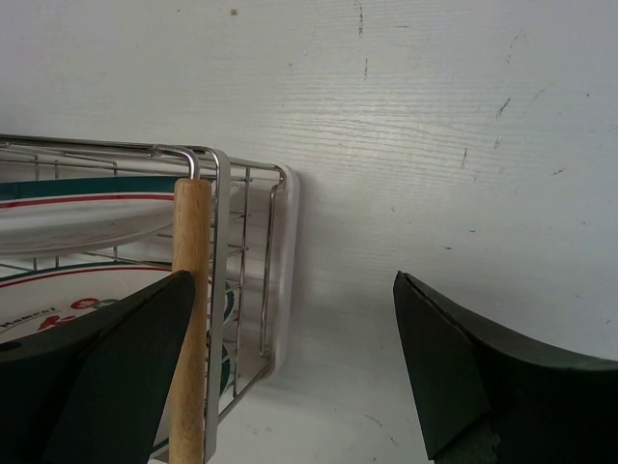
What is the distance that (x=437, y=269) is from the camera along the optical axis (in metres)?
0.297

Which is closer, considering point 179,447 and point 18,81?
point 179,447

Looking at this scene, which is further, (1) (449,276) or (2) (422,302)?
(1) (449,276)

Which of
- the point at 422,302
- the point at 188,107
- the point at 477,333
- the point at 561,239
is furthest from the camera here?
the point at 188,107

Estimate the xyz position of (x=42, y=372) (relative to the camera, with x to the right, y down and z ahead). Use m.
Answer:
(-0.046, 0.023, 0.065)

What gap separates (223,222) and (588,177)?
0.252m

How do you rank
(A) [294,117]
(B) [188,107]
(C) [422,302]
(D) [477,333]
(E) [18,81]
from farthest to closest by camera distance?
(E) [18,81] → (B) [188,107] → (A) [294,117] → (C) [422,302] → (D) [477,333]

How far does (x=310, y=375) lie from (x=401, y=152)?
0.681 feet

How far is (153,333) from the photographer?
111 mm

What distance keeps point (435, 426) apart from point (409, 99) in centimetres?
24.8

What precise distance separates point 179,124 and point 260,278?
162 millimetres

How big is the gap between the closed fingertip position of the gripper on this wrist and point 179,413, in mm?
79

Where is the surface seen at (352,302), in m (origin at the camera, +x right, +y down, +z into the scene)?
(0.037, 0.054, 0.320)

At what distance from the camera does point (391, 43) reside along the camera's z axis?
288mm

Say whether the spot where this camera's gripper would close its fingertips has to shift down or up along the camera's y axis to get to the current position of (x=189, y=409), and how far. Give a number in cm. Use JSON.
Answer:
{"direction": "down", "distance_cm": 5.8}

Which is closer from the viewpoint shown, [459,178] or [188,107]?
[459,178]

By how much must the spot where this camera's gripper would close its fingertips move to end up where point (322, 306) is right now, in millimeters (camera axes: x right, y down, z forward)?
(17, 43, 179)

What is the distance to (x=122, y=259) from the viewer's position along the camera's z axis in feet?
1.196

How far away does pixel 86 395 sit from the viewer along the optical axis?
3.06 inches

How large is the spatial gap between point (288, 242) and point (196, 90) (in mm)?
161

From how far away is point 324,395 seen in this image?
1.105ft

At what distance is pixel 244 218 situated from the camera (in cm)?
32.5

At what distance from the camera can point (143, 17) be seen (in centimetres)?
34.7

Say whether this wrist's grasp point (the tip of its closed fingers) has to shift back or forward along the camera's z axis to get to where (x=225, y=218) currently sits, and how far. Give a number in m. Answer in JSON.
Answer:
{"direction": "forward", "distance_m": 0.034}

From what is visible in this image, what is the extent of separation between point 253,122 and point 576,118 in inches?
9.63

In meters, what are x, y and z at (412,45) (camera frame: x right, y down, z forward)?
(0.078, -0.145, 0.284)

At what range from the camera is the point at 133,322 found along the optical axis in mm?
98
